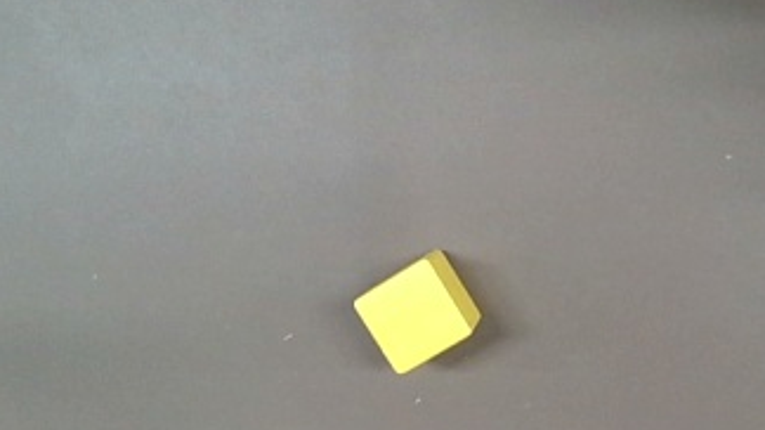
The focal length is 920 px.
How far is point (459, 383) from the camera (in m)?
0.554
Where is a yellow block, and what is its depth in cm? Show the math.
Location: (416, 313)
Endpoints: (395, 274), (442, 350)
Size in the image = √((442 − 395)² + (350 − 274)²) = 89 px
Real size ≈ 4.9 cm
Distance from the camera = focal length × real size / size in the image = 920 × 4.9 / 89 = 50.7 cm
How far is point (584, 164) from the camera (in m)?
0.522
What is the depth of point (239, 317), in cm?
56.5
